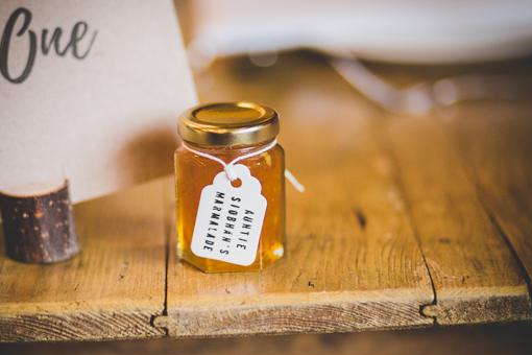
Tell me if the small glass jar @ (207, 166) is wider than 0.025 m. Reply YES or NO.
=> YES
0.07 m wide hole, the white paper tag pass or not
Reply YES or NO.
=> YES
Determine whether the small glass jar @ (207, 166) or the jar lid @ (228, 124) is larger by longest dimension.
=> the small glass jar
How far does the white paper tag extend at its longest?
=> roughly 0.044 m
